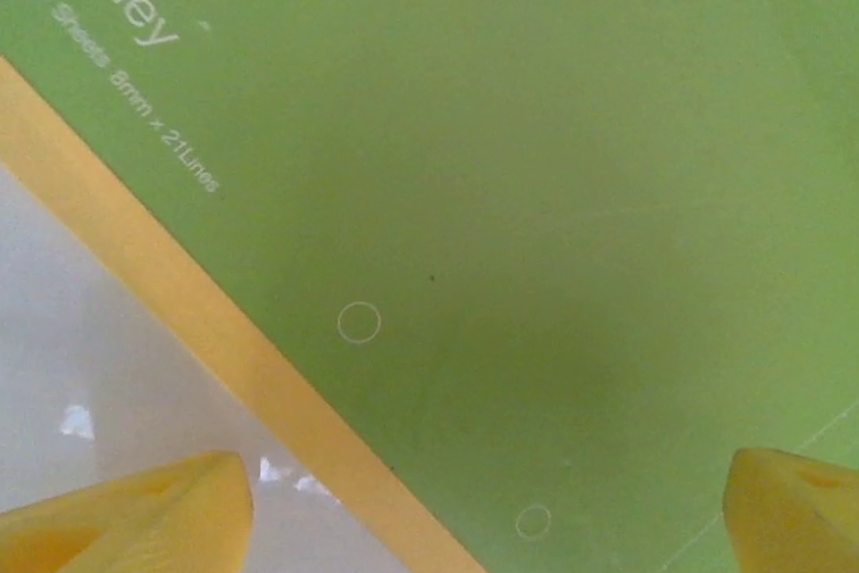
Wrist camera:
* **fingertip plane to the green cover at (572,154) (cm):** 2.5
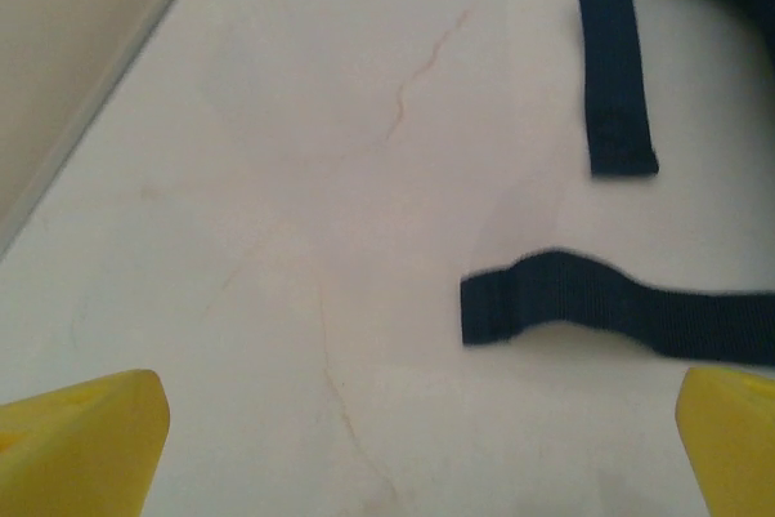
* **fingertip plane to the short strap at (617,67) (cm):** 15.7
